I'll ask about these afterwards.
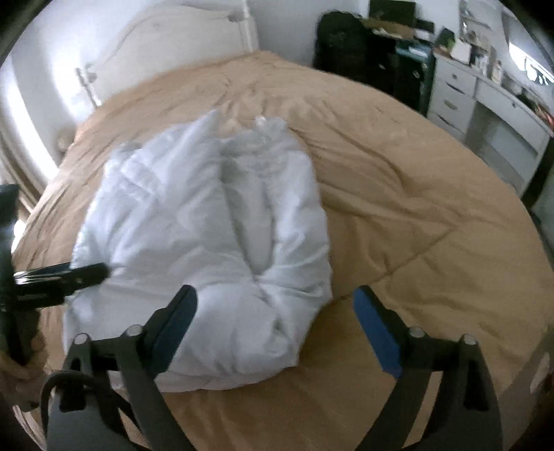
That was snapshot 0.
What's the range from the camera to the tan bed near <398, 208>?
Approx. 23.2 cm.
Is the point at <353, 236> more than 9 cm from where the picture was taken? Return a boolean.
True
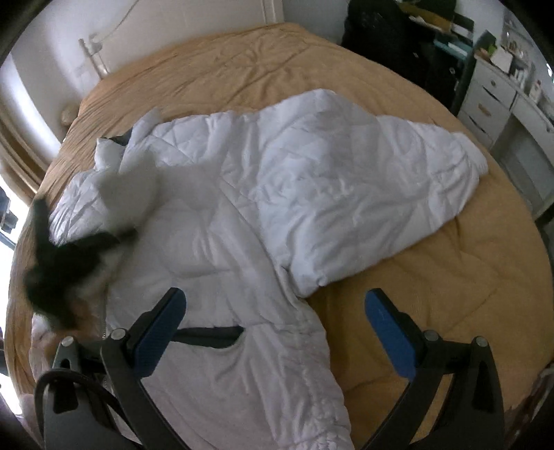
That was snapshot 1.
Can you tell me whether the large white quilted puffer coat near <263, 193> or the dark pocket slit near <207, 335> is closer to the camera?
The dark pocket slit.
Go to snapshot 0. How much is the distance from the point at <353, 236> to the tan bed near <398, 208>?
Approx. 7.9 cm.
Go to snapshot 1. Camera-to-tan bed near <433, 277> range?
Approx. 21.1 cm.
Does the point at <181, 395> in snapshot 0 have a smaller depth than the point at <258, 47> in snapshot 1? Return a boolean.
True
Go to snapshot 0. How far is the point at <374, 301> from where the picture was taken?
Approx. 8.6 cm.
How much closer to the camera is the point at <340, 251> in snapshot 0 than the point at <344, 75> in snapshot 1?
25.3 cm.
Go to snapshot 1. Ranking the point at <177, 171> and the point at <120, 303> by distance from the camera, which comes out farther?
The point at <177, 171>.
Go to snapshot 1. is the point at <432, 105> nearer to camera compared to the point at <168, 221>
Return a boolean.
False
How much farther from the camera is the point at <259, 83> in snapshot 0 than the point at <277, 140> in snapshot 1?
33.2 cm.
